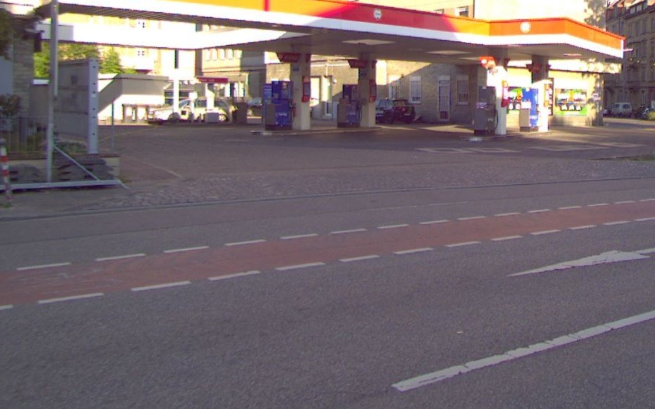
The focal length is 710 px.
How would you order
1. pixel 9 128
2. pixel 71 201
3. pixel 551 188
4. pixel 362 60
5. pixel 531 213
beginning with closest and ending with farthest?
pixel 531 213 < pixel 71 201 < pixel 551 188 < pixel 9 128 < pixel 362 60

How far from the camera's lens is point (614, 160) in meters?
18.7

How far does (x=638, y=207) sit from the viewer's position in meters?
10.7

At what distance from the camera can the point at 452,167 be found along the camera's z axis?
16.4 metres

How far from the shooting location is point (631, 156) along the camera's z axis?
767 inches

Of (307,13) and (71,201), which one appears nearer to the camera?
(71,201)

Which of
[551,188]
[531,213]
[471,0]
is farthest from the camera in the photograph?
[471,0]

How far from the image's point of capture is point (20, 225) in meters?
9.83

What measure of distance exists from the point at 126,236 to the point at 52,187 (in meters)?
4.45

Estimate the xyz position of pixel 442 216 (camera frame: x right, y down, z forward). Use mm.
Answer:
(1638, 171, 10056)

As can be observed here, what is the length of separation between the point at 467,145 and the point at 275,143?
6.32m

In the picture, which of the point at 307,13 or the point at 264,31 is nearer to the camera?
the point at 307,13

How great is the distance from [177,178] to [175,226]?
4637 mm

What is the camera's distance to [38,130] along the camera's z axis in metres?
17.4

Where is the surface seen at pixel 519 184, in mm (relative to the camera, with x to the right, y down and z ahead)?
(3993, -372, 14413)

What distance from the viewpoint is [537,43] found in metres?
27.0

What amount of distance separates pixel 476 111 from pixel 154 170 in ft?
52.0

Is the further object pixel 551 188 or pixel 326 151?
pixel 326 151

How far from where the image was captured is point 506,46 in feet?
91.6

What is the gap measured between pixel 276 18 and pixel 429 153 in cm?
612

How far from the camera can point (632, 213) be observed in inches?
392

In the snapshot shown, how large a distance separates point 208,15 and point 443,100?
2414cm

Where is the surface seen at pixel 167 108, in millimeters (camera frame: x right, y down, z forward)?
(-8125, -4856, 37779)
